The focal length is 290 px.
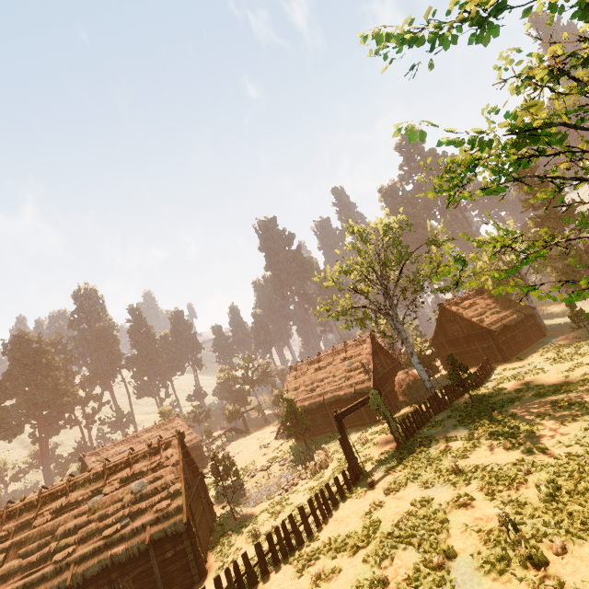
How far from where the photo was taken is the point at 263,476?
30297mm

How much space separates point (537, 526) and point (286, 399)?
2524 centimetres

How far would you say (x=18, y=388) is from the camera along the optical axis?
51.9 m

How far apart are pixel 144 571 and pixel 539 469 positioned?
68.2ft

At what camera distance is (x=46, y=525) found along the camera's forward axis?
18078 millimetres

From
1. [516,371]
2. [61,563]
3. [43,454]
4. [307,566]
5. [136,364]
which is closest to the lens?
[307,566]

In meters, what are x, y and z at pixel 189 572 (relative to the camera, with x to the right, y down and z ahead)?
(-6.13, 16.20, 17.14)

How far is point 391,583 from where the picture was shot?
883 cm

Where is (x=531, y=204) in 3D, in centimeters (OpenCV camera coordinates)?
(3425, -1297, 4256)

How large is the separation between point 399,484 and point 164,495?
47.5 ft

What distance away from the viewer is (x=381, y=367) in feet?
106

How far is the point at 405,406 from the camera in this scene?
27109mm

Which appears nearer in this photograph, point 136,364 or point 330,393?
point 330,393

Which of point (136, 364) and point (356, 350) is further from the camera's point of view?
point (136, 364)

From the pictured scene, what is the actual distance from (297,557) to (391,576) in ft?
16.4

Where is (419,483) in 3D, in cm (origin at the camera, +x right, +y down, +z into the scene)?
(576, 873, 1360)

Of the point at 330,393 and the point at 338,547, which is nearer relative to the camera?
the point at 338,547

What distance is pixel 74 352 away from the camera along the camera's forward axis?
7712 cm

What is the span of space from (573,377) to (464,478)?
48.6 feet

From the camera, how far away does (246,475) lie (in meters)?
31.5

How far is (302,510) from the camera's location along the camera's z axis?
46.6ft

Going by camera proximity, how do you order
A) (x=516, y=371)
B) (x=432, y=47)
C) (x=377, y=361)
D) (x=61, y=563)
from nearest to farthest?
(x=432, y=47)
(x=61, y=563)
(x=516, y=371)
(x=377, y=361)

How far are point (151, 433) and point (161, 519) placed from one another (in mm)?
25958
